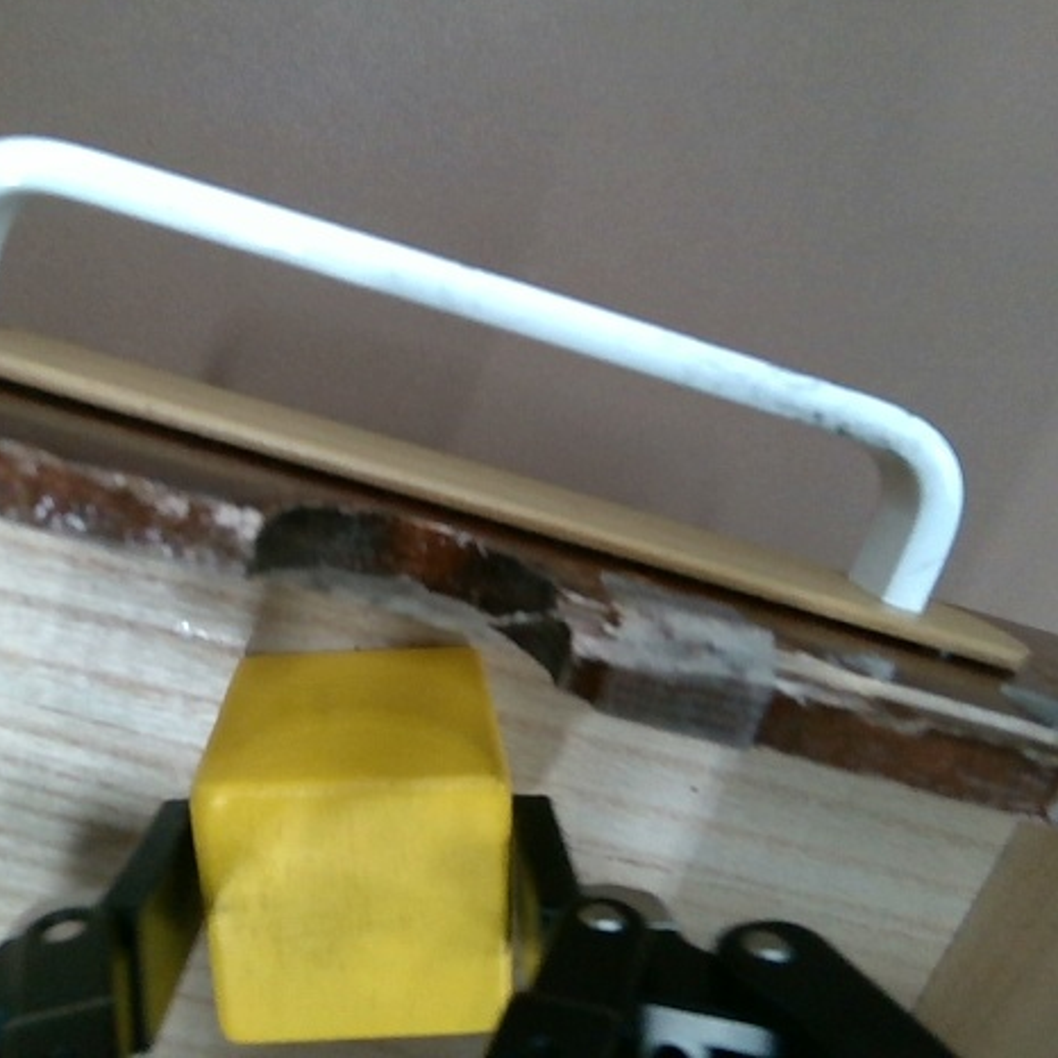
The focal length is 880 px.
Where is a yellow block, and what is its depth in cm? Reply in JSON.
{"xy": [350, 843], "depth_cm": 13.5}
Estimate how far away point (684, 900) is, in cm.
19.5
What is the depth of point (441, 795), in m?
0.133
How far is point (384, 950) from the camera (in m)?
0.139
